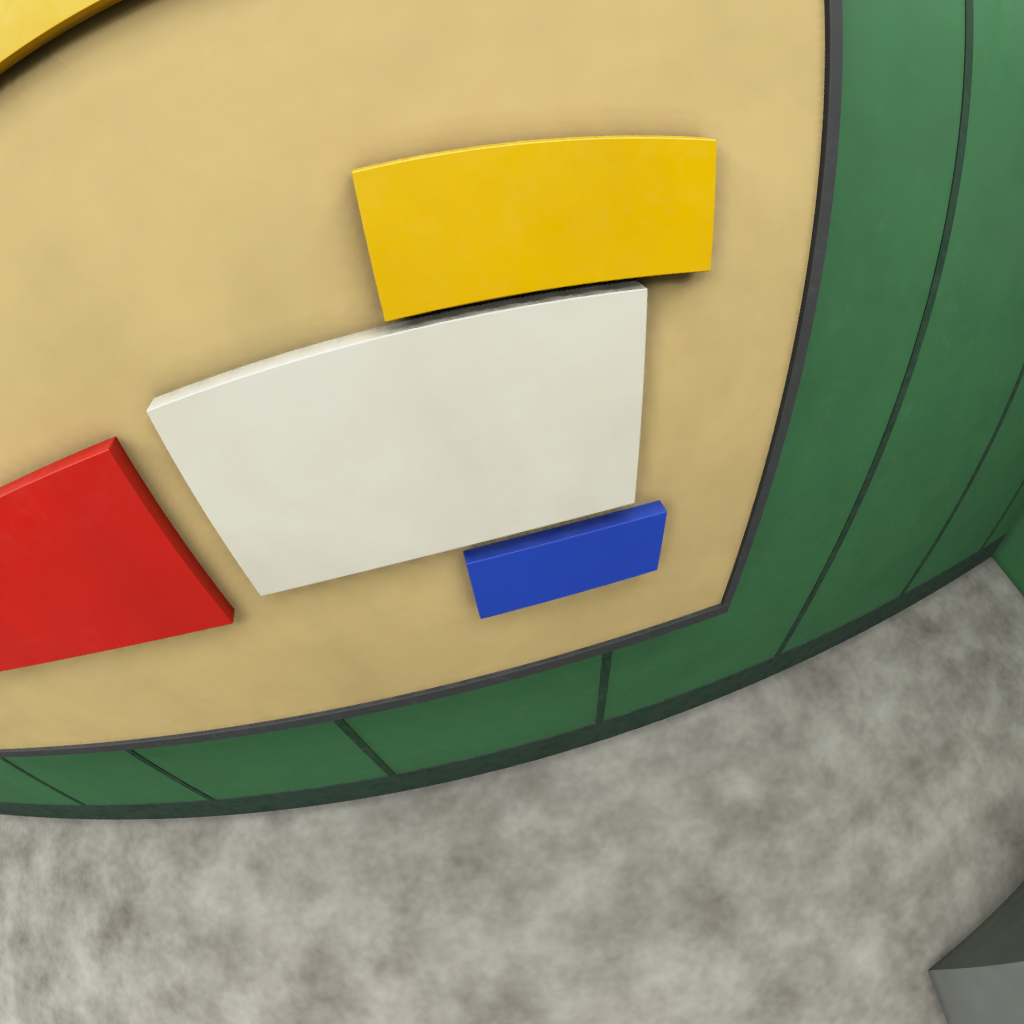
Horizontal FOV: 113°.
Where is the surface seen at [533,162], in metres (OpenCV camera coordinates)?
(0.022, -0.352, 0.442)

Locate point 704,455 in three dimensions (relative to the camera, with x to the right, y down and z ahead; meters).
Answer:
(0.324, -0.095, 0.832)

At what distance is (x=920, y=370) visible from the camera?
0.986 metres

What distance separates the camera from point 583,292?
57.1 centimetres

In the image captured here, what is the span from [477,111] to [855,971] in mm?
2562

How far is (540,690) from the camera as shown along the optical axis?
1.500 m

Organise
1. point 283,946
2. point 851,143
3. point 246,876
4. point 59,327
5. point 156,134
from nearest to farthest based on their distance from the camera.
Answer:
point 156,134 < point 59,327 < point 851,143 < point 283,946 < point 246,876

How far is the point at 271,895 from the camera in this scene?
1535 mm

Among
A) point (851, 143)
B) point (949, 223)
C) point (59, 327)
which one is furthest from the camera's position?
point (949, 223)

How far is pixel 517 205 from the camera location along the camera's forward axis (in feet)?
1.545

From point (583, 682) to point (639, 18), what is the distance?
157.9 centimetres

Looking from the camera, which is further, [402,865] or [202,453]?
[402,865]

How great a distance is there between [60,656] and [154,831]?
1725 mm

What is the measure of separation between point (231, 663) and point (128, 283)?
0.740 m

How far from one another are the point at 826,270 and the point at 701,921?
2.017 m

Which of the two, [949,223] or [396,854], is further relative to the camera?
[396,854]

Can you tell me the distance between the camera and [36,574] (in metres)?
0.592

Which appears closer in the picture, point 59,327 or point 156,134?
point 156,134

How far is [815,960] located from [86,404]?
251.0cm

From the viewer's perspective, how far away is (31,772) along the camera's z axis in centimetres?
128.8

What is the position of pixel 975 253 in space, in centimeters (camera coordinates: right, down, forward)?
(109.8, -61.2, 76.9)

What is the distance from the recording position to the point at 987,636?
1.924 metres

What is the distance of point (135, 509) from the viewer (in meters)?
0.583
